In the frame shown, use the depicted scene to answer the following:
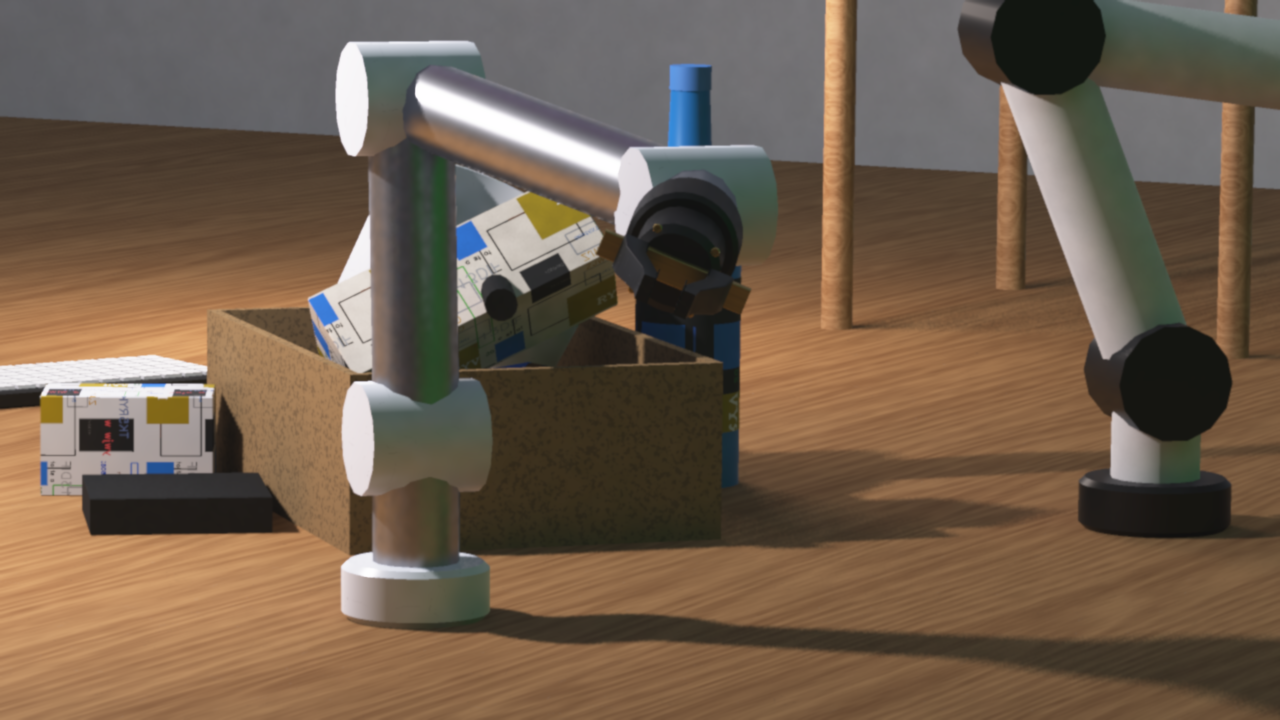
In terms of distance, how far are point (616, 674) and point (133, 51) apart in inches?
153.64

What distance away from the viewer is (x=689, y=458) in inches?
143.23

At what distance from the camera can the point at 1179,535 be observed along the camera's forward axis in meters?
3.677

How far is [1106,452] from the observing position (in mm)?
4085

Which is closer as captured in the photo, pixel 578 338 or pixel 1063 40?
pixel 1063 40

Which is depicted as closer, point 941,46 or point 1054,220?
point 1054,220

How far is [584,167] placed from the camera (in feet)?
10.344

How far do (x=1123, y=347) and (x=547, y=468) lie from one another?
1.329 ft

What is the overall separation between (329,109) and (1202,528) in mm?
3271

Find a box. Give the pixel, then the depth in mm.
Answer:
(176,504), 3645 mm

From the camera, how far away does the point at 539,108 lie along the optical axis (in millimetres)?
3208

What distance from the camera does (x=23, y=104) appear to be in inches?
277.47

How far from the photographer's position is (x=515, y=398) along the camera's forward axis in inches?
141.46

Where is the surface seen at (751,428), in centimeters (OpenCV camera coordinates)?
(8.6, 5.3, 419.5)

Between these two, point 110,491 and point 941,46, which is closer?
point 110,491

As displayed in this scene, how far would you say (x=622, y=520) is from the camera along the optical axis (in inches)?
142.83

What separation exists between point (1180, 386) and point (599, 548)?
41.3 cm

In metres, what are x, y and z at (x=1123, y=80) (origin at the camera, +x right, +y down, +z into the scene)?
(0.326, -0.189, 3.654)
